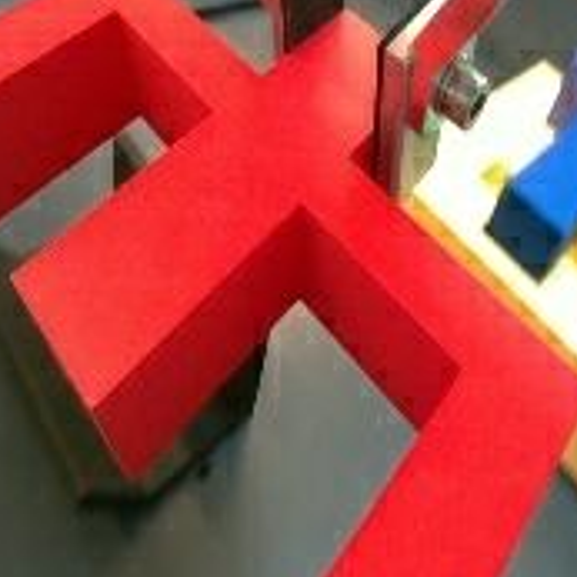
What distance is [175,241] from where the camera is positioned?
111 millimetres

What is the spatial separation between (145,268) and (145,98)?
6.4 centimetres

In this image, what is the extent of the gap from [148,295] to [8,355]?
0.423ft

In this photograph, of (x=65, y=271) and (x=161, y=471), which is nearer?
(x=65, y=271)

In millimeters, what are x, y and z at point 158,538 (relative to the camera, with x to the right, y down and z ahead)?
(-52, 75, 219)

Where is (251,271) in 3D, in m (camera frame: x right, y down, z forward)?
(-0.008, -0.003, 0.113)

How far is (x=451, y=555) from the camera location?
0.085 metres

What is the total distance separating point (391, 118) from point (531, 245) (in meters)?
0.184

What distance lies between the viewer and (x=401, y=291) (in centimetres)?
10.5

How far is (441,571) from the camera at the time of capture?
0.275ft

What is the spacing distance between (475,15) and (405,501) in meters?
0.068

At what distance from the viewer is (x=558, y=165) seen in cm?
28.6

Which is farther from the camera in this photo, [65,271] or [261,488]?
[261,488]

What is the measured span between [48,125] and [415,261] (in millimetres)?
107

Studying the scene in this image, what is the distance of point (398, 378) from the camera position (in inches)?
4.61

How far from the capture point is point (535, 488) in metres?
0.088

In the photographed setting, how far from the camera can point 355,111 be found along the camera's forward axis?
127 mm

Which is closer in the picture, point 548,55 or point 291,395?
point 291,395

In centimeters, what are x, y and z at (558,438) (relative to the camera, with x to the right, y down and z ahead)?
(4.8, 2.0, 9.1)

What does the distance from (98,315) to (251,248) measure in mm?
31

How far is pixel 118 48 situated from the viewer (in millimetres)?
150

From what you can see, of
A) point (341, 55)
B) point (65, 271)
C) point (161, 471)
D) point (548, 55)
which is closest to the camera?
point (65, 271)

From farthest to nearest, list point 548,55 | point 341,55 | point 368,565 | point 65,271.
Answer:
point 548,55 > point 341,55 > point 65,271 > point 368,565
